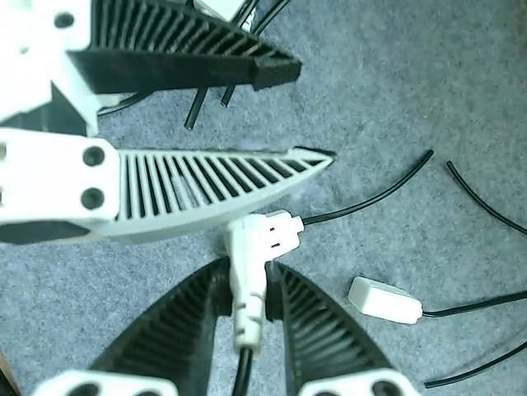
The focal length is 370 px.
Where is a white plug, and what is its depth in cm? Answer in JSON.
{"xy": [380, 300], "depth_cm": 27.6}
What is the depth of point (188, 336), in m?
0.092
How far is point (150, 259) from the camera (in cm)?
26.6
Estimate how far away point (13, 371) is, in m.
0.247
